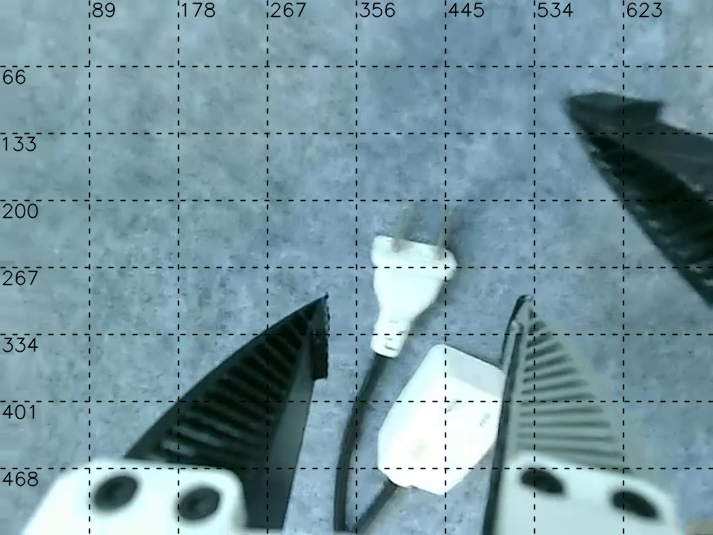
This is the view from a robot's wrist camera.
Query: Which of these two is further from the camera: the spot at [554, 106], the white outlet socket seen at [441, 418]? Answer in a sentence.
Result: The white outlet socket seen at [441, 418] is the farther one.
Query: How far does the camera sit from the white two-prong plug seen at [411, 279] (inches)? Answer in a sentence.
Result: That's 5.8 inches.
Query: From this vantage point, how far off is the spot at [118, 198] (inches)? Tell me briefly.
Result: Maybe 5.8 inches.
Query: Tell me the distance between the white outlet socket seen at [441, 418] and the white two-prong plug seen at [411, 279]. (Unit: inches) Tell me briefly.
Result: ~1.8 inches
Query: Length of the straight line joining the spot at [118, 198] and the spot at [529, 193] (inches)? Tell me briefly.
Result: Roughly 4.7 inches.
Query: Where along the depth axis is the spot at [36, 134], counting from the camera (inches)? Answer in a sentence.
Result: The depth is 5.6 inches.
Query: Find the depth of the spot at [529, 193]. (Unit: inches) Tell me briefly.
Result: About 5.6 inches from the camera.
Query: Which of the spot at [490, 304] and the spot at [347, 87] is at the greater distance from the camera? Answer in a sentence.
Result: That would be the spot at [490, 304].
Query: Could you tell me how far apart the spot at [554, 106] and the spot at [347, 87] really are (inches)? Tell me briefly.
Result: Around 2.2 inches, point to point.
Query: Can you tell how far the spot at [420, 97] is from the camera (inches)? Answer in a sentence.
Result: The depth is 5.2 inches.
